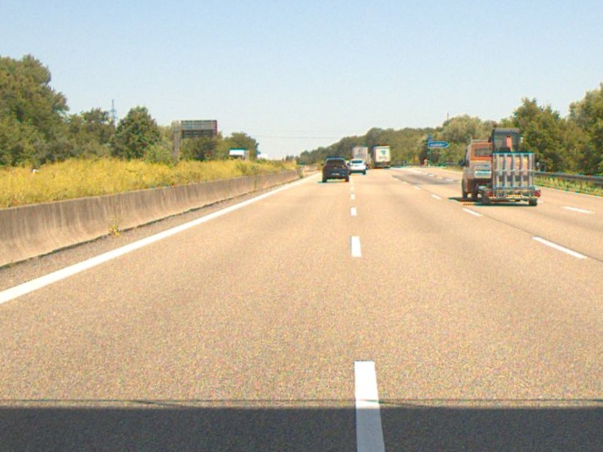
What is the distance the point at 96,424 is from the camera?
8212mm

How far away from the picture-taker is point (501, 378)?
9.79 metres

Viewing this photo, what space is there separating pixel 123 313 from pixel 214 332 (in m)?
1.97

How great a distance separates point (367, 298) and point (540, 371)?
568cm

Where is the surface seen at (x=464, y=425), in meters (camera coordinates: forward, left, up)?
(8.07, -0.96, -1.12)

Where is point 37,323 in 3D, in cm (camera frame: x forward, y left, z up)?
(1322, 247, -87)

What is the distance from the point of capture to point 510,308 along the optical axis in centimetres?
1452

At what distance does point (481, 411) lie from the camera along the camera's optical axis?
853 cm

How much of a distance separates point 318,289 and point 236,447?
9.33 m

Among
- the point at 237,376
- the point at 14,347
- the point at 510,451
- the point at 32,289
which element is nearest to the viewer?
the point at 510,451

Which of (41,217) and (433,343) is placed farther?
(41,217)

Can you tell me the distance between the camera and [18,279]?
18.0 metres

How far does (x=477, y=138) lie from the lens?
56.1 m

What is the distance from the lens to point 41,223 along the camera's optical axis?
2237cm

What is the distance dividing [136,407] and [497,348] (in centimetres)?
376

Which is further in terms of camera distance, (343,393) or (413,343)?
(413,343)

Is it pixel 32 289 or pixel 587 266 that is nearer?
pixel 32 289

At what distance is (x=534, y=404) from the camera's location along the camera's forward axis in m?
8.73

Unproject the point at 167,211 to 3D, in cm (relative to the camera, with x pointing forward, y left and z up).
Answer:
(3640, 349, 36)

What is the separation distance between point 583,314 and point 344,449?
6.98 metres

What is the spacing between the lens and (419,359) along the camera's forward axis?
10686mm

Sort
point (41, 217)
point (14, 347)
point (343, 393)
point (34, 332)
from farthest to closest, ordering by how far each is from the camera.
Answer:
1. point (41, 217)
2. point (34, 332)
3. point (14, 347)
4. point (343, 393)

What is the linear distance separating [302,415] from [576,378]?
2404 millimetres
